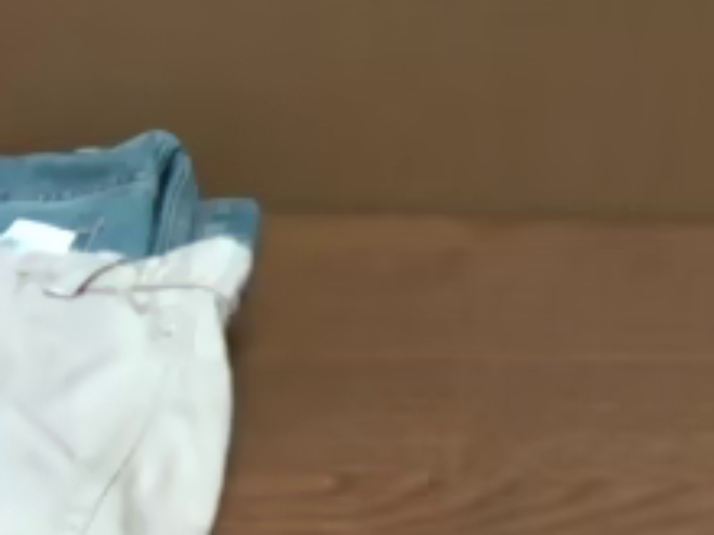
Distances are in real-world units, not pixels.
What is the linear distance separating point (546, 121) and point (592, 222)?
2.61 inches

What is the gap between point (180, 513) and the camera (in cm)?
38.2

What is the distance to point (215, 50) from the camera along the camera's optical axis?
2.079ft

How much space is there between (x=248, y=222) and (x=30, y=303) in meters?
0.170

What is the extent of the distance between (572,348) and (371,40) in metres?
0.223

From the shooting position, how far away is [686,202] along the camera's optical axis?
23.93 inches

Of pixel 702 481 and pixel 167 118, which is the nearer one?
pixel 702 481

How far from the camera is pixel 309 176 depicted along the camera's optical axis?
2.149 feet

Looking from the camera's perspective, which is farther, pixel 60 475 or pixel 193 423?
pixel 193 423

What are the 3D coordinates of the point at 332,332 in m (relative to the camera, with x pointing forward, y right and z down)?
(0.523, -0.010, 0.032)

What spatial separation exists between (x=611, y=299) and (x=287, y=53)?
23.6cm

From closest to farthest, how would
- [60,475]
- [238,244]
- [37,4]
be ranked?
1. [60,475]
2. [238,244]
3. [37,4]

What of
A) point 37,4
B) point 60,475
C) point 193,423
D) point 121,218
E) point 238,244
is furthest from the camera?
point 37,4

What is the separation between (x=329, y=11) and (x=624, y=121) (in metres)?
0.176

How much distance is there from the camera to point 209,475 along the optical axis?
0.401 m

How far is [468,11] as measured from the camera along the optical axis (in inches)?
23.24

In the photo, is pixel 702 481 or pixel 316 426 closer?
pixel 702 481

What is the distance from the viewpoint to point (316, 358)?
19.72 inches

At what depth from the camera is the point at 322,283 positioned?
22.59 inches

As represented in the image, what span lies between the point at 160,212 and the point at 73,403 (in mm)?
171

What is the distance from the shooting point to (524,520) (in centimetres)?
37.7

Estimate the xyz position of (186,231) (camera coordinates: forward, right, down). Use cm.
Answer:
(58.0, -8.6, -1.7)

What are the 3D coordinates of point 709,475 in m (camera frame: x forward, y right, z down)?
(0.391, 0.137, 0.081)
